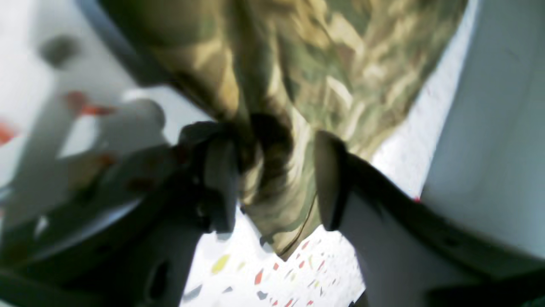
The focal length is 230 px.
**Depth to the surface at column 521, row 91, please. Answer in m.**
0.386 m

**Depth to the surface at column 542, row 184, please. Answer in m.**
0.424 m

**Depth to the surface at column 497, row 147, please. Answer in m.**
0.446 m

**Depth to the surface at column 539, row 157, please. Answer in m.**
0.409 m

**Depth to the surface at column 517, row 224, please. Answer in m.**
0.483 m

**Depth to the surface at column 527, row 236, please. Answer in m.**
0.478 m

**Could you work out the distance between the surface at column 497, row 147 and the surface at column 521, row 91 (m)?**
0.112 m

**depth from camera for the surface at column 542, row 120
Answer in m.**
0.384 m

